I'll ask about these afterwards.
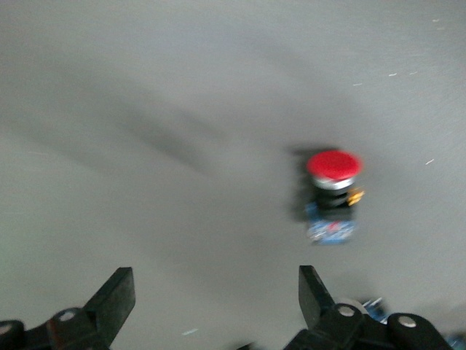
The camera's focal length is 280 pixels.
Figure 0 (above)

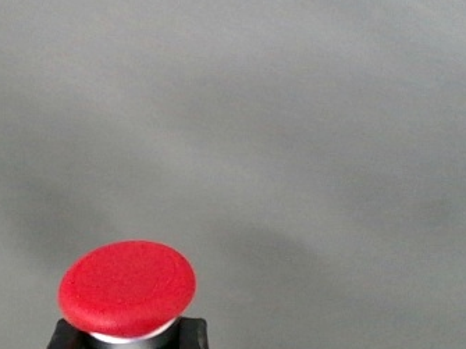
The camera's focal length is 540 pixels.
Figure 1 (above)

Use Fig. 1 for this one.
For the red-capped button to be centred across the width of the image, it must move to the right.
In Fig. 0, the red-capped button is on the right.
